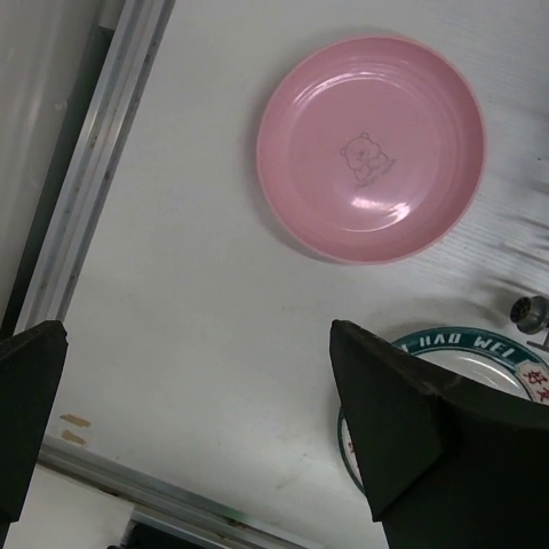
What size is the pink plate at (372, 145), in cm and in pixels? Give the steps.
Actual span ≈ 19.9 cm
Edge pixels: (257, 150), (484, 150)
Span in pixels = 484 - 257 = 227 px
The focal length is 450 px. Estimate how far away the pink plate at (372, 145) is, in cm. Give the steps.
Depth = focal length * actual span / span in pixels = 450 * 19.9 / 227 = 39.4 cm
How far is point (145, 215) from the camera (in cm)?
43.6
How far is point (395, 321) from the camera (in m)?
0.427
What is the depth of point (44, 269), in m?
0.479
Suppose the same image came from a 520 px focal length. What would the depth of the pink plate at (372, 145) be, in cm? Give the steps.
Depth = focal length * actual span / span in pixels = 520 * 19.9 / 227 = 45.6 cm
